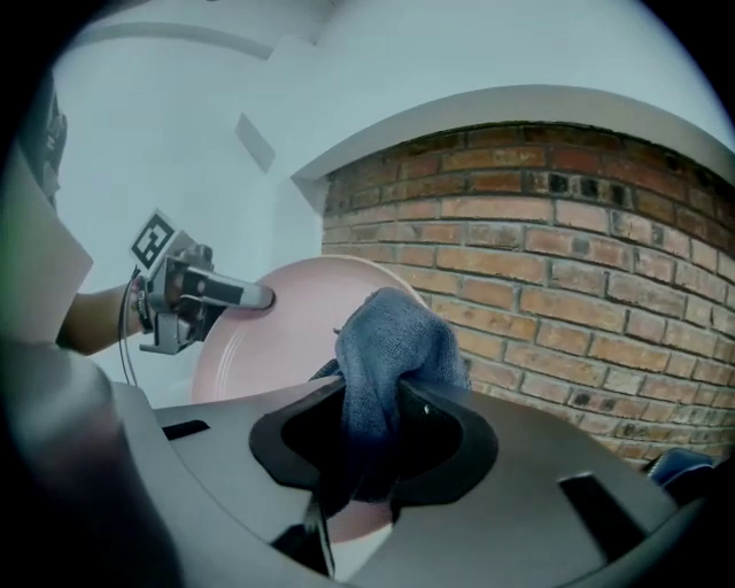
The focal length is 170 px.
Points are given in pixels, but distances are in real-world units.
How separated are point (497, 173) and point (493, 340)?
35.6cm

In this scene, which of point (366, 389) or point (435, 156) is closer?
point (366, 389)

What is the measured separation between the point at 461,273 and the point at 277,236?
0.623 meters

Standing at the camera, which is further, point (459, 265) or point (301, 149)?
point (301, 149)

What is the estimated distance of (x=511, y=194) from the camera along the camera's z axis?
264mm

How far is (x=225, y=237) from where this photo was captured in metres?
0.509

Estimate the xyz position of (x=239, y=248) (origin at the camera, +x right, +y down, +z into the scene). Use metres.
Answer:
(-0.490, -0.165, 0.545)

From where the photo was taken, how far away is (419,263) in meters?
0.422

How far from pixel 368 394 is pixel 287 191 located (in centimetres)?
72.3

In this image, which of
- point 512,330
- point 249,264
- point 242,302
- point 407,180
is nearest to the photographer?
point 242,302

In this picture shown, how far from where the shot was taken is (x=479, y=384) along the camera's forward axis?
34.4 centimetres

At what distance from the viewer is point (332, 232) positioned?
64.1 centimetres

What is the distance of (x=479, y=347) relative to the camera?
1.123ft

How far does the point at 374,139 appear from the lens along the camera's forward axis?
341mm

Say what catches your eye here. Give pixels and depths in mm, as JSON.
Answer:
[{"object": "bunched blue cloth", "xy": [393, 351], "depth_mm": 97}]

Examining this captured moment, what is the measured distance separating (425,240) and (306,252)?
0.475 meters

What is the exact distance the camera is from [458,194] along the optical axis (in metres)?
0.336

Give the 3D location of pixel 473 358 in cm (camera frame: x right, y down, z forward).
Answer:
(23.8, 15.3, 35.2)
